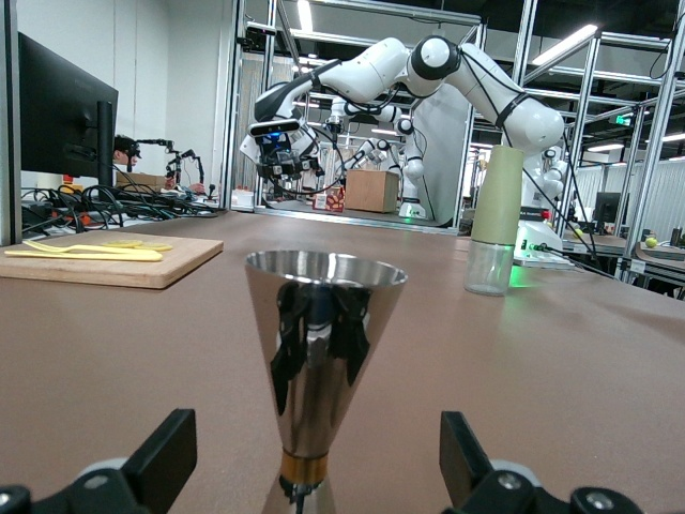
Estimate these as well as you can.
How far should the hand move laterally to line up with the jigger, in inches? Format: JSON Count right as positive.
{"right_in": 0.2}

